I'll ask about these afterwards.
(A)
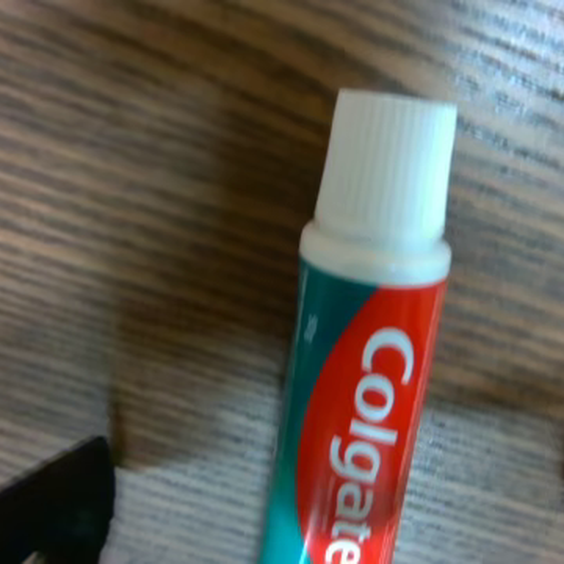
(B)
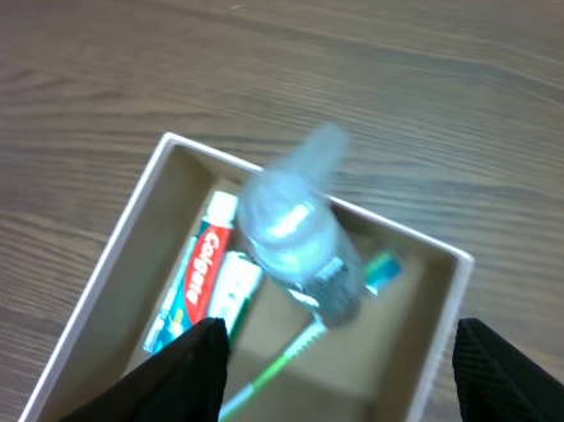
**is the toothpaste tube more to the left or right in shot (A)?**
right

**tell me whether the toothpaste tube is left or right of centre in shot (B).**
left

